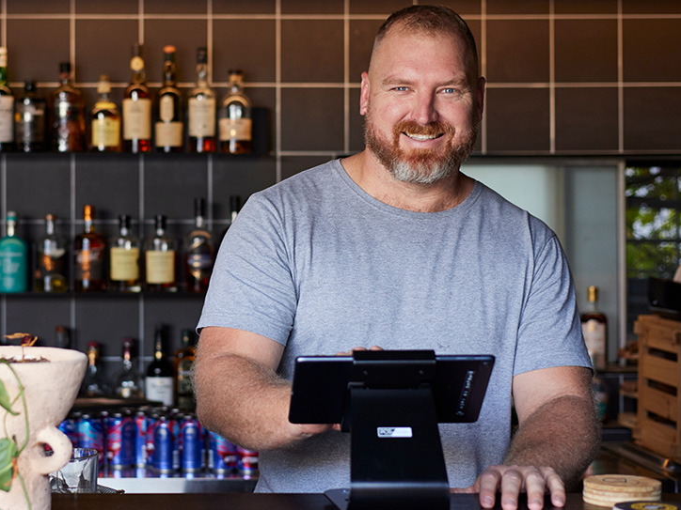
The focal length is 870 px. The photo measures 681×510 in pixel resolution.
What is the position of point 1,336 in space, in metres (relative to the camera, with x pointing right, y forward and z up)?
(-1.03, 2.65, -0.25)

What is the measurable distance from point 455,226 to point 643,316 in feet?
4.05

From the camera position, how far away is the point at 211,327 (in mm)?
1187

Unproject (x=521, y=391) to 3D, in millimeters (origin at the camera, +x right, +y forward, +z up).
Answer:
(264, 1276, -199)

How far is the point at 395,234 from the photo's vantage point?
131cm

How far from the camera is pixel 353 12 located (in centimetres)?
266

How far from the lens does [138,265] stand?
2584mm

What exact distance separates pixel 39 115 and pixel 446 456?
1.84 m

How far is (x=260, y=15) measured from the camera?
2654mm

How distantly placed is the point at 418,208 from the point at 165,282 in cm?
136

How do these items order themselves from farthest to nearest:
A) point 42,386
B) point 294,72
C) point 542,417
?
1. point 294,72
2. point 542,417
3. point 42,386

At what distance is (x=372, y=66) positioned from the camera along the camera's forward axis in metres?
1.34

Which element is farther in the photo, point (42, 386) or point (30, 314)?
point (30, 314)

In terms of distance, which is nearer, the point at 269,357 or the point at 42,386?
the point at 42,386

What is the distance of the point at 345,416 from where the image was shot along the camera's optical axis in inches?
31.5

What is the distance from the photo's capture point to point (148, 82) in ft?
8.70

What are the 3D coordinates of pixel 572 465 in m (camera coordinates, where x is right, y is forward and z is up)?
(0.28, 1.07, -0.26)

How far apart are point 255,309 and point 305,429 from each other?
344 mm

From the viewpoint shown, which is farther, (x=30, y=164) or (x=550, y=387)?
(x=30, y=164)

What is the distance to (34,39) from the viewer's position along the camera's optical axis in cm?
266

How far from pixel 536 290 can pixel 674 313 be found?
42.8 inches

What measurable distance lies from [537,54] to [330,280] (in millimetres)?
1695

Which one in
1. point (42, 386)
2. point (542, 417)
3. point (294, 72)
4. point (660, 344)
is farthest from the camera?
point (294, 72)
